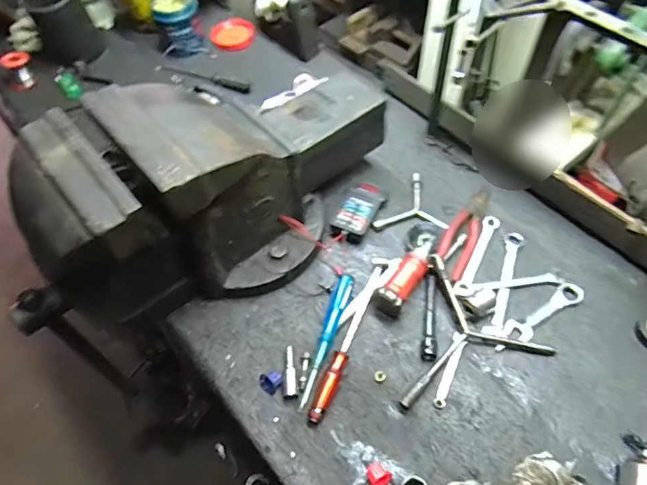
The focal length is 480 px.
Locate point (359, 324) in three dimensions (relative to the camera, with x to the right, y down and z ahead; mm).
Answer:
(51, 116, 681)

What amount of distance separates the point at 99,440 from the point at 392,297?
118.9 centimetres

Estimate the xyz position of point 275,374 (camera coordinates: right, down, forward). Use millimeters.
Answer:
(-63, 175, 644)

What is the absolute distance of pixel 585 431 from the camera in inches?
23.53

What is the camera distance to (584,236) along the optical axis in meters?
0.763

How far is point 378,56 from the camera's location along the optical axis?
1.254 m

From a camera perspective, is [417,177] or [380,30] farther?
[380,30]

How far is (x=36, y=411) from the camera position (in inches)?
60.13

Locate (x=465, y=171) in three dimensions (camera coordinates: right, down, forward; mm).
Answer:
(247, -123, 839)

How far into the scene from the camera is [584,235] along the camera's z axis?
766 millimetres

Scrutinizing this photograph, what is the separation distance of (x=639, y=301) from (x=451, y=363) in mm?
292

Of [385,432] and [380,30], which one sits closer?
[385,432]

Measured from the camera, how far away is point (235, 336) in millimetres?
684

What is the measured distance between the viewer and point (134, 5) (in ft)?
3.396

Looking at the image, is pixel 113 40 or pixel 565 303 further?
pixel 113 40

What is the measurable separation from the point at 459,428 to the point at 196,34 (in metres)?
0.915

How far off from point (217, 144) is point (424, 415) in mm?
422

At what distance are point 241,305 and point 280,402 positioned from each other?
0.151 metres

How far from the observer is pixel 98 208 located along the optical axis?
469 millimetres

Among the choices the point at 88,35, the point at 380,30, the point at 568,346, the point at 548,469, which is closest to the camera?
the point at 548,469

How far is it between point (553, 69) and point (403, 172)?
34.8cm

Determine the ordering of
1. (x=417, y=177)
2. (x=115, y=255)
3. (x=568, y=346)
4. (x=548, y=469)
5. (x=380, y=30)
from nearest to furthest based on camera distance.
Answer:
1. (x=115, y=255)
2. (x=548, y=469)
3. (x=568, y=346)
4. (x=417, y=177)
5. (x=380, y=30)

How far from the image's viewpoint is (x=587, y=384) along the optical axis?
0.633 metres
